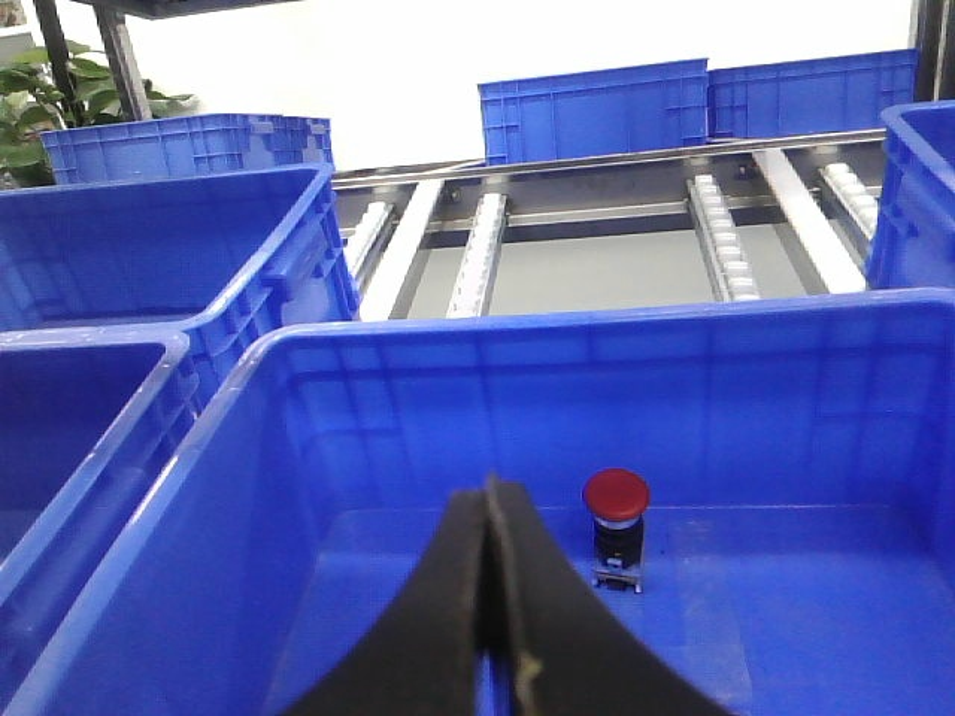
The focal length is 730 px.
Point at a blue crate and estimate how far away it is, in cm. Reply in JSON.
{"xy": [651, 105], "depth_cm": 139.9}
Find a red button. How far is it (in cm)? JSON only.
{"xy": [615, 492], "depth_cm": 43.7}
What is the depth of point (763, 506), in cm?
50.6
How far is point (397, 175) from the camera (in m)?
1.185
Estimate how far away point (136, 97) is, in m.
2.045
